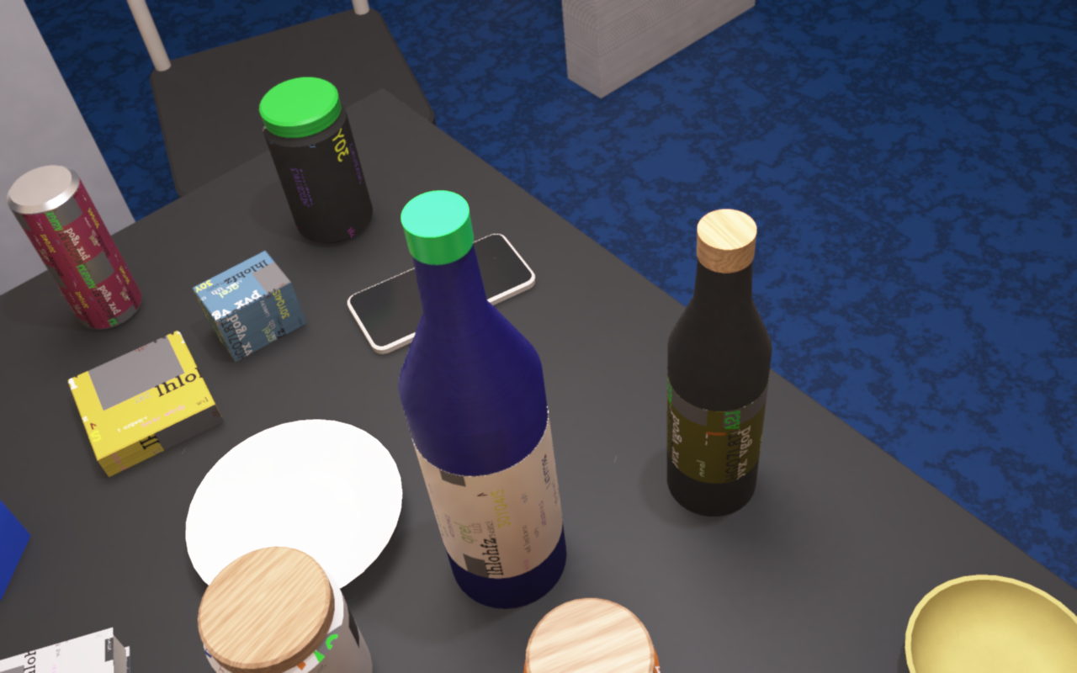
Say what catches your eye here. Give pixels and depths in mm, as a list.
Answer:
- plate [298, 499]: 732 mm
- bottle [479, 419]: 525 mm

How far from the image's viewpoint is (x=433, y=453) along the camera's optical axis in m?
0.55

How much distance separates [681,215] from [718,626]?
165.0 centimetres

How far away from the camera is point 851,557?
2.202ft

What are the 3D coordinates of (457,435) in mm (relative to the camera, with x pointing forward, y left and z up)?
(529, 41, -49)

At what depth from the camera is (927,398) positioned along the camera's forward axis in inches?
73.50

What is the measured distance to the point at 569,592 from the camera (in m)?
0.67

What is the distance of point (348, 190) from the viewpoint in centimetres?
87.1

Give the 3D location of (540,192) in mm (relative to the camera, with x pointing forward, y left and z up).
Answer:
(2319, -5, 316)

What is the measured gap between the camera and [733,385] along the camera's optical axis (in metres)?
0.59

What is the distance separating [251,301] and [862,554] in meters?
0.47

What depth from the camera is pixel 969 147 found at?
2292 millimetres

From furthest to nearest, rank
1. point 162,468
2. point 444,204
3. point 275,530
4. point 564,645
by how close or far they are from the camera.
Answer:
point 162,468
point 275,530
point 564,645
point 444,204

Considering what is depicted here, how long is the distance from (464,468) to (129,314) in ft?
1.43

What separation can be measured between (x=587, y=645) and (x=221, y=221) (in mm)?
577

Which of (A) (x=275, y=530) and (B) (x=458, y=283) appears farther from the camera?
(A) (x=275, y=530)

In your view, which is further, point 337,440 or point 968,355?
point 968,355

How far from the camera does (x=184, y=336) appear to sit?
0.85m
